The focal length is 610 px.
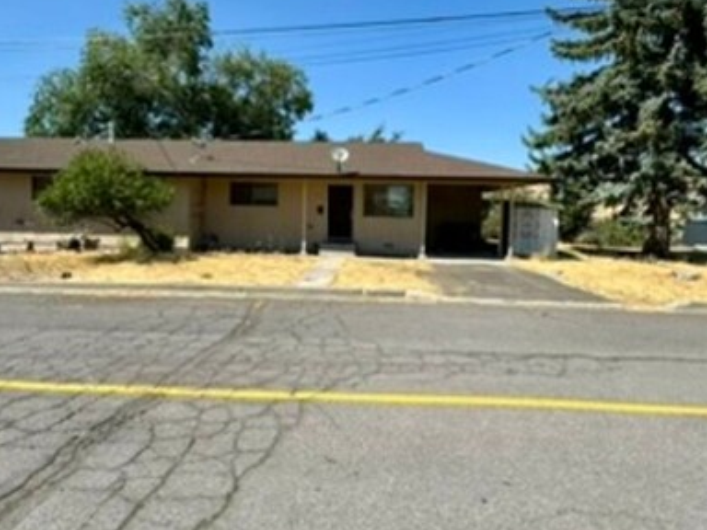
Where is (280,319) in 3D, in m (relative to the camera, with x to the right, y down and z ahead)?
(-1.01, 0.74, 8.36)

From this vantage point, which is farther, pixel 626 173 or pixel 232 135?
pixel 232 135

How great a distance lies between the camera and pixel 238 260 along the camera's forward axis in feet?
51.1

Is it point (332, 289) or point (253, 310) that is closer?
point (253, 310)

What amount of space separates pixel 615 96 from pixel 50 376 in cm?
1862

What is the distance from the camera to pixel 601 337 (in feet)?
24.8

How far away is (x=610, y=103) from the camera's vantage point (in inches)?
765

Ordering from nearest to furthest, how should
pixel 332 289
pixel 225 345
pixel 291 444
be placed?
pixel 291 444
pixel 225 345
pixel 332 289

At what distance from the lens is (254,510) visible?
3072 millimetres

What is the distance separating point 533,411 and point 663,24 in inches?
708

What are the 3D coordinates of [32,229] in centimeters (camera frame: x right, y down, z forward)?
(-1016, -115, 1890)

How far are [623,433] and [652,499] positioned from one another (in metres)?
1.00

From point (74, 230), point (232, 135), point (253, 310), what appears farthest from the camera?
point (232, 135)

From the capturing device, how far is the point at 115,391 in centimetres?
502

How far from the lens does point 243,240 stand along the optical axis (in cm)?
1912

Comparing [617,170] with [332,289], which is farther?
[617,170]

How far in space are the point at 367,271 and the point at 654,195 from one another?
1087cm

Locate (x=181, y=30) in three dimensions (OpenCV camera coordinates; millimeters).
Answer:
(-10400, -14171, 35607)

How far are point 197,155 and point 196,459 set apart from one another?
18277mm

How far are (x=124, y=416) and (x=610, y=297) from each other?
30.3ft

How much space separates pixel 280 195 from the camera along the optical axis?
18917 mm

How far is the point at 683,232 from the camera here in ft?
103

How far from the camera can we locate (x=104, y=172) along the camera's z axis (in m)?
14.1
